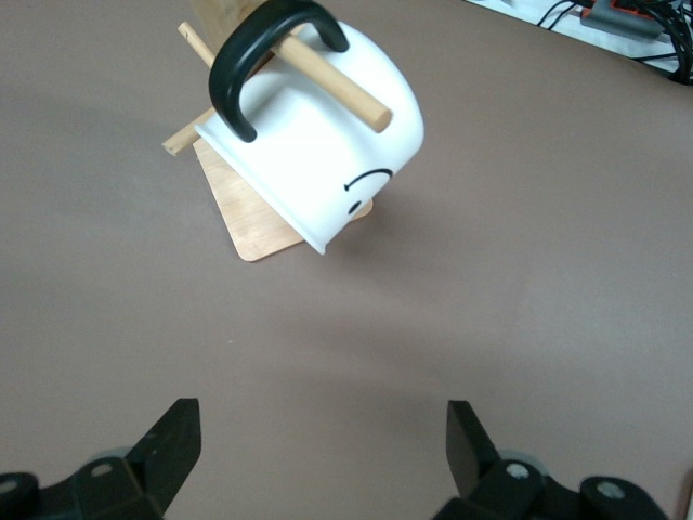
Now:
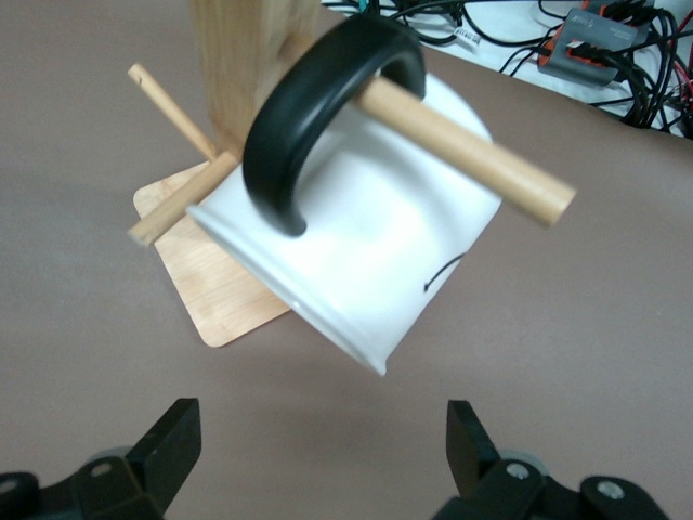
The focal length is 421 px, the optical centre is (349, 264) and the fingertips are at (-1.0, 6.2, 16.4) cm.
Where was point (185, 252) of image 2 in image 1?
[229, 182]
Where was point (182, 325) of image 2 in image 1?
[223, 241]
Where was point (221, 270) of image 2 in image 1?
[256, 199]
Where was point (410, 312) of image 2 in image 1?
[337, 206]
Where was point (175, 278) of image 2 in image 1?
[220, 203]
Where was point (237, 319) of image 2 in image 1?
[267, 240]
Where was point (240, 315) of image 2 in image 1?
[270, 237]
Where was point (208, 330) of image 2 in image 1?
[243, 247]
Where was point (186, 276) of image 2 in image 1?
[228, 202]
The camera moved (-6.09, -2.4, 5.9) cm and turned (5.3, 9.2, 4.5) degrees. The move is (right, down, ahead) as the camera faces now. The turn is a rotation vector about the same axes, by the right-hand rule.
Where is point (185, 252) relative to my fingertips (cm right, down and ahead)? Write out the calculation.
Same point in image 1: (229, 182)
Lens distortion: small
Without the rotation = (229, 182) rotated by (-5.3, -9.2, -4.5) degrees = (149, 231)
Shift in x = 149 - 185 = -36 px
Pixels from centre = 149 - 349 = -200 px
Depth = (focal length · move right - pixels from centre · move ahead) / shift = (421 · (-6.09) - (-200) · 5.9) / (-36) = (-2563.89 - (-1180)) / (-36) = -1383.89 / (-36) = 38.4 cm
Right of the camera = (x - centre x) · depth / focal length = (185 - 349) · 38.4 / 421 = -15.0 cm
Down from the camera = (y - centre y) · depth / focal length = (252 - 264) · 38.4 / 421 = -1.1 cm
From the fingertips = (right, down, depth) - fingertips = (-15.0, -1.1, 38.4) - (-1.0, 6.2, 16.4) = (-14.0, -7.3, 22.0) cm
Would closing now pinch that exact spot? no
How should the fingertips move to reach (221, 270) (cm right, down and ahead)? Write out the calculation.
Same point in image 1: (256, 199)
Lens distortion: small
Without the rotation = (256, 199) rotated by (-5.3, -9.2, -4.5) degrees = (180, 247)
Shift in x = 180 - 221 = -41 px
Pixels from centre = 180 - 349 = -169 px
Depth = (focal length · move right - pixels from centre · move ahead) / shift = (421 · (-6.09) - (-169) · 5.9) / (-41) = (-2563.89 - (-997.1)) / (-41) = -1566.79 / (-41) = 38.2 cm
Right of the camera = (x - centre x) · depth / focal length = (221 - 349) · 38.2 / 421 = -11.6 cm
Down from the camera = (y - centre y) · depth / focal length = (270 - 264) · 38.2 / 421 = 0.5 cm
From the fingertips = (right, down, depth) - fingertips = (-11.6, 0.5, 38.2) - (-1.0, 6.2, 16.4) = (-10.6, -5.7, 21.8) cm
Would closing now pinch that exact spot? no
